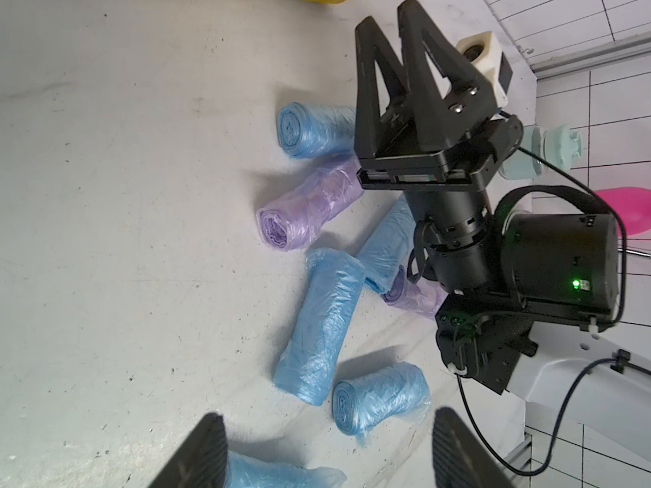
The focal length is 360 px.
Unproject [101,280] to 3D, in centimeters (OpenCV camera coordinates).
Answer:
(-12.4, 1.8, 20.1)

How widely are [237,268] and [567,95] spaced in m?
0.809

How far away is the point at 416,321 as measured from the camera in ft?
1.455

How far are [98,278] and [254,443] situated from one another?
0.532 ft

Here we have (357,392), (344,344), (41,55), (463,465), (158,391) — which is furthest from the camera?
(344,344)

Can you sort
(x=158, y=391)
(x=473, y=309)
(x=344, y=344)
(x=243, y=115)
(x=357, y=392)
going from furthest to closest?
1. (x=344, y=344)
2. (x=357, y=392)
3. (x=473, y=309)
4. (x=243, y=115)
5. (x=158, y=391)

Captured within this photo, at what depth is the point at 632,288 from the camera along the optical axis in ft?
2.165

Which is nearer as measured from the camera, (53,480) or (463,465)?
(463,465)

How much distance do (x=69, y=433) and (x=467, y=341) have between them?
26.1cm

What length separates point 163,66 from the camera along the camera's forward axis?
21.8 centimetres

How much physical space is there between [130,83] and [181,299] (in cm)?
12.6

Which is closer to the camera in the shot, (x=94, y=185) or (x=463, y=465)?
(x=463, y=465)

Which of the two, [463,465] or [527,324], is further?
[527,324]

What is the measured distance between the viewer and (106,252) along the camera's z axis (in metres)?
0.202

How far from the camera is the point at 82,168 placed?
0.191 metres

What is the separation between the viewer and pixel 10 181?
0.170m

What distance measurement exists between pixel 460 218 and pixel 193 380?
0.670ft

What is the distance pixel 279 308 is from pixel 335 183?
0.341 feet

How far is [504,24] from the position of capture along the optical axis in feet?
2.160

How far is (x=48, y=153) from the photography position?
0.591ft

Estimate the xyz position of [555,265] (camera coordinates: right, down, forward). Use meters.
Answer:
(0.141, 0.011, 0.229)

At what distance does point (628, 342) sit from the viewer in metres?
0.659

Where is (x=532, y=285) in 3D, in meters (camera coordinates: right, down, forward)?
(0.134, 0.025, 0.243)
